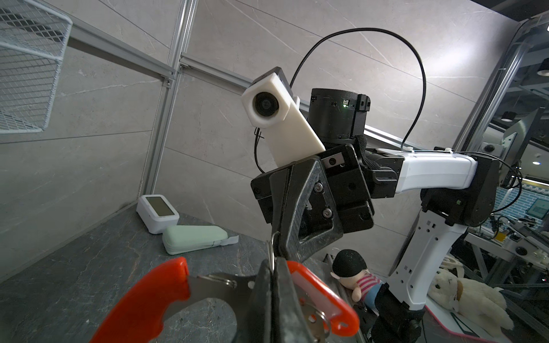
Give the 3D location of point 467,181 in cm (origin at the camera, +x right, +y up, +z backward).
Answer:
(34.0, -3.2, -33.8)

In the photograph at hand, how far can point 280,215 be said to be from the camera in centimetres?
12.4

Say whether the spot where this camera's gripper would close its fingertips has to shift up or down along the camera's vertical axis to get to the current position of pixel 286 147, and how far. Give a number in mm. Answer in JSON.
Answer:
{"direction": "up", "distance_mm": 64}

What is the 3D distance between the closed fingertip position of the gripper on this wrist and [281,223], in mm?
29

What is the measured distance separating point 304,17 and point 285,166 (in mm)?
627

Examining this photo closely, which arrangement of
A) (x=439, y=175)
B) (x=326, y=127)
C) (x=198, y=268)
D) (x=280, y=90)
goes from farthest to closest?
(x=198, y=268) → (x=439, y=175) → (x=326, y=127) → (x=280, y=90)

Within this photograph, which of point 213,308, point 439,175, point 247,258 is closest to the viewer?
point 439,175

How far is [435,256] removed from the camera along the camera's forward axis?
38.5 cm

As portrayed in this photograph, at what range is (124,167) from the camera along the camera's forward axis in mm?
566

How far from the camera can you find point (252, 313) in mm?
63

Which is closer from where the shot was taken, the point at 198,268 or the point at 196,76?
the point at 198,268

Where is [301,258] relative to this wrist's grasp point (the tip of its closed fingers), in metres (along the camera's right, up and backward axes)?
(0.017, -0.002, -0.019)

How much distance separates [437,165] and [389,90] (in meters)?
0.438

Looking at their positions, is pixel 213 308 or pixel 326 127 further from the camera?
pixel 213 308

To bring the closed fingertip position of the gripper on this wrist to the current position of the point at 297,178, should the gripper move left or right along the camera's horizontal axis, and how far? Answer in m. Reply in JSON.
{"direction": "right", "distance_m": 0.018}

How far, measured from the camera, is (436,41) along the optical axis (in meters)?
0.630

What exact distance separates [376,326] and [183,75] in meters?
0.860

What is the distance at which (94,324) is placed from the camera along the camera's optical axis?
1.038 ft

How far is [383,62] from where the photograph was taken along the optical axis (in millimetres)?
641

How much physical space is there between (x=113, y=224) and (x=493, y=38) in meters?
1.277

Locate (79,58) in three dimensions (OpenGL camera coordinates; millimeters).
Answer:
(-363, 181, -358)

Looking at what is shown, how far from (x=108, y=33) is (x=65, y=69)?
4.38 inches

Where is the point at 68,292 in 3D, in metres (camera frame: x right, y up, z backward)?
(-0.366, -0.218, -0.343)

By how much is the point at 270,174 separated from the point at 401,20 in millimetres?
747

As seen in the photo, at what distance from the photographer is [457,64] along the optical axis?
641mm

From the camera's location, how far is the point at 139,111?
22.00 inches

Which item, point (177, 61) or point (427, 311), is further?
point (427, 311)
